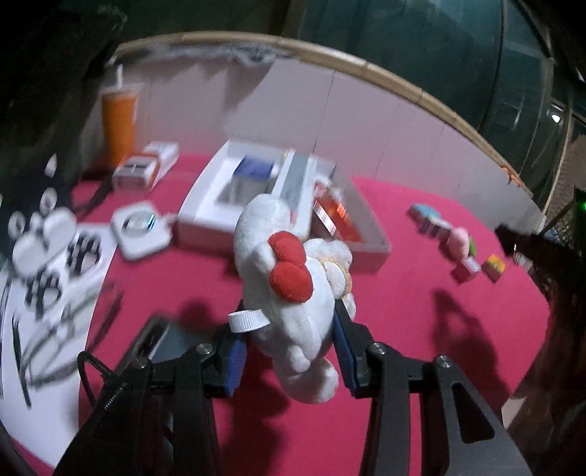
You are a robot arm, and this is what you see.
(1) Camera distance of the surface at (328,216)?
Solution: Looks like 0.272 m.
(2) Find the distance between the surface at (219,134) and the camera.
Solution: It's 0.427 m away.
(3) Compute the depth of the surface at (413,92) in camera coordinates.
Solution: Approximately 0.451 m.
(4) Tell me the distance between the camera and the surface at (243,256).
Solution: Roughly 0.095 m.
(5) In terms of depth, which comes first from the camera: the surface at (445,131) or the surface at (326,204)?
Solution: The surface at (326,204) is closest.
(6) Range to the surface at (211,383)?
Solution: Depth: 0.061 m.
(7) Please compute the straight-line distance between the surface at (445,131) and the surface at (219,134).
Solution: roughly 0.648 m
